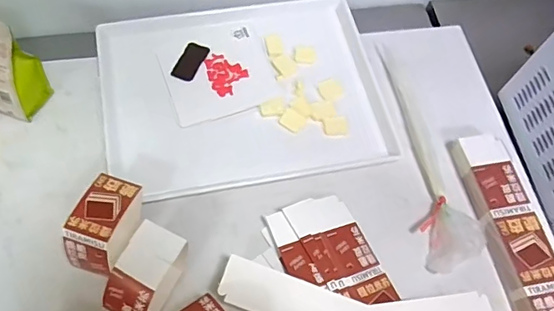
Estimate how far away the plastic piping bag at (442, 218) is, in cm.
69.3
